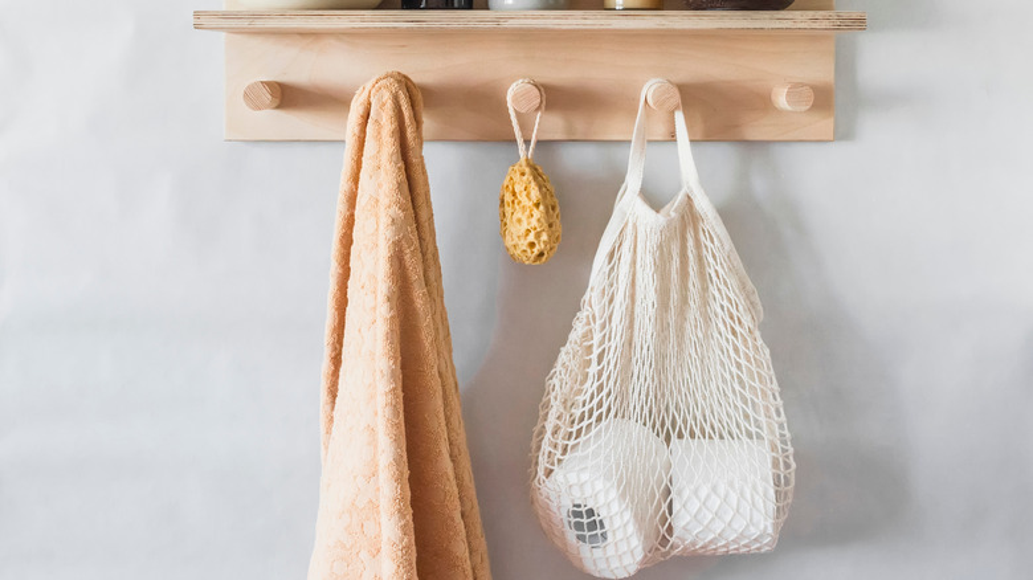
1. The wooden shelf at (x=511, y=21) is how far from the point at (x=960, y=314)? No need to be exact.
2ft.
2. The yellow sponge at (x=529, y=213) is how far from the point at (x=1000, y=90)? No need to be exact.
2ft.
3. Say the depth of the point at (x=960, y=314). No need to be exact.
5ft.
4. how far away is the wooden shelf at (x=511, y=21) from the camera in this shot
No need to be exact.
4ft.
5. Can you tell if the yellow sponge is more than 5.4ft away from the camera?
Nope.
